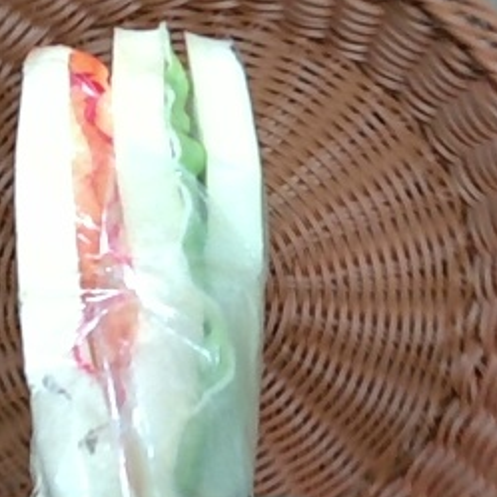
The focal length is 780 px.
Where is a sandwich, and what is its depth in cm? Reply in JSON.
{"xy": [140, 290], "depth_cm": 12.0}
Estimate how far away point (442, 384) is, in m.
0.30
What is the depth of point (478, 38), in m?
0.25
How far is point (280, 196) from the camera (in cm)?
30.0
